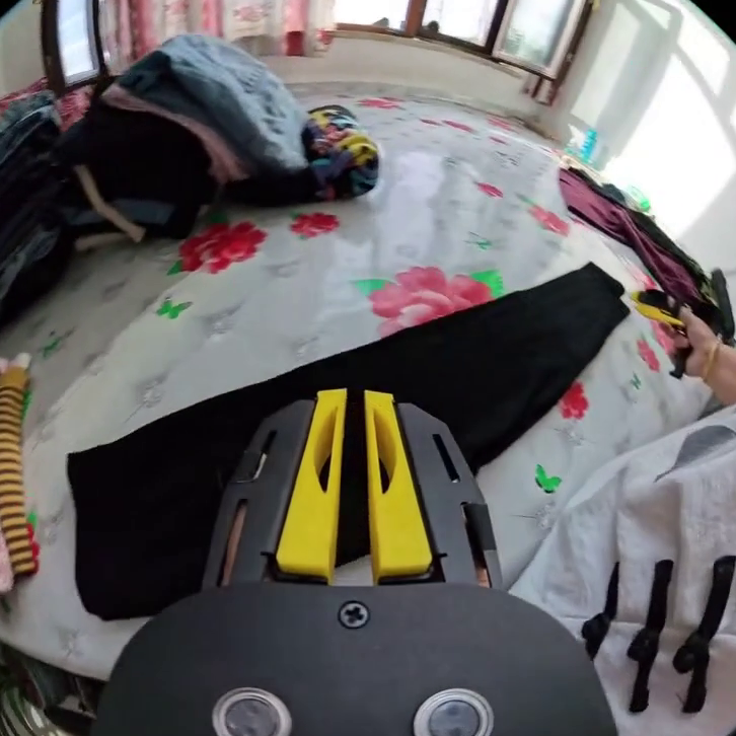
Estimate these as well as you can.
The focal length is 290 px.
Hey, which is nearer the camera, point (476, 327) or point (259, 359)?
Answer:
That would be point (259, 359).
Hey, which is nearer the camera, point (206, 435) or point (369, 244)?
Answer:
That would be point (206, 435).
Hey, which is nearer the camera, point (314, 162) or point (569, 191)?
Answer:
That would be point (314, 162).
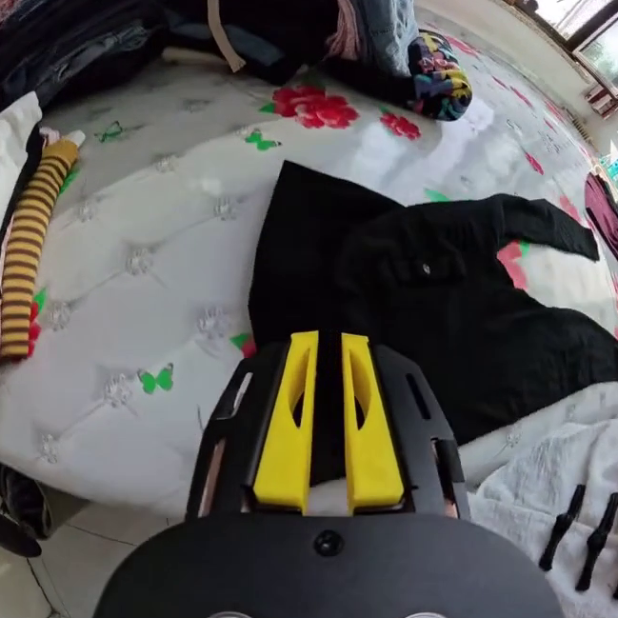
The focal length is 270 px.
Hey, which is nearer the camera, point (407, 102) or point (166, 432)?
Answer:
That would be point (166, 432).
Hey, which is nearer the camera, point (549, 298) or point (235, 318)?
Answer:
That would be point (235, 318).
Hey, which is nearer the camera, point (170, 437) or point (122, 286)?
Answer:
That would be point (170, 437).
